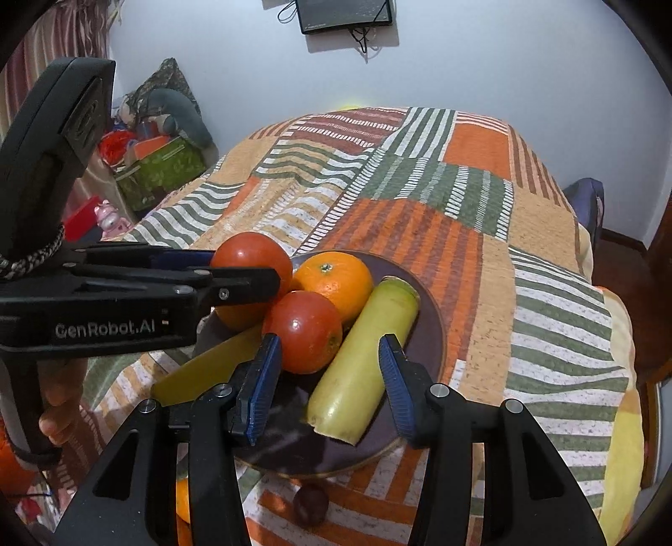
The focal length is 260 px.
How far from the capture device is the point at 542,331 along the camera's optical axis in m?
0.152

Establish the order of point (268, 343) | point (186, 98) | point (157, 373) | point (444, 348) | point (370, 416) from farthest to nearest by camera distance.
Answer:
point (186, 98)
point (157, 373)
point (444, 348)
point (370, 416)
point (268, 343)

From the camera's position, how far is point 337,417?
0.381ft

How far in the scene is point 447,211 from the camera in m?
0.275

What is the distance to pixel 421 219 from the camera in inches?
10.68

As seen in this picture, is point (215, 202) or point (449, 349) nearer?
point (449, 349)

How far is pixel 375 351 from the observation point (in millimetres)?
138

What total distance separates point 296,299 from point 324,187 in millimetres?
219

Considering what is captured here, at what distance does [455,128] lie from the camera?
0.393m

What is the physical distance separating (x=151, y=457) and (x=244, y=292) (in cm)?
8.2

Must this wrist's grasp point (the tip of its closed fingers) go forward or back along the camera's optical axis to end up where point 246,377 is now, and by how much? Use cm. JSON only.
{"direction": "back", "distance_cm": 4.7}

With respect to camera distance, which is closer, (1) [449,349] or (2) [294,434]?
(2) [294,434]

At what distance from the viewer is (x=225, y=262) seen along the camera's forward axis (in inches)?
5.26

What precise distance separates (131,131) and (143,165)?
37.5 cm

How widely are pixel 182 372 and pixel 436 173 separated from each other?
0.363 metres

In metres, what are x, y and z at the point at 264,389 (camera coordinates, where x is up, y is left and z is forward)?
(-0.038, 0.022, 0.081)

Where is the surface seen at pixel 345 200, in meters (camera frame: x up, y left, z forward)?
(0.099, -0.021, 0.318)

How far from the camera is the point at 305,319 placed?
136 millimetres

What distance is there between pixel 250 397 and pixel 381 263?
6.50 inches

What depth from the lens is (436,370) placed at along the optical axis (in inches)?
5.47

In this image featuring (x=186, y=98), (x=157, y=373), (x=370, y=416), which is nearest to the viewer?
(x=370, y=416)

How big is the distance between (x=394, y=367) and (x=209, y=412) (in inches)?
2.62

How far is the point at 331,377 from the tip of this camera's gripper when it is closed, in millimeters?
17

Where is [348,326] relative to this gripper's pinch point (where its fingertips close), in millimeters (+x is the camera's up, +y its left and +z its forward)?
(4, -13, 46)

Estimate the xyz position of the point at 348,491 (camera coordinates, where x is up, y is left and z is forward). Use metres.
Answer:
(-0.120, -0.012, 0.111)

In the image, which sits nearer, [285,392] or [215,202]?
[285,392]

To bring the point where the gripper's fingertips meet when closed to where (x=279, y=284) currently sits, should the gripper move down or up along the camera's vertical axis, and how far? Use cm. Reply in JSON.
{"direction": "up", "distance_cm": 3.4}
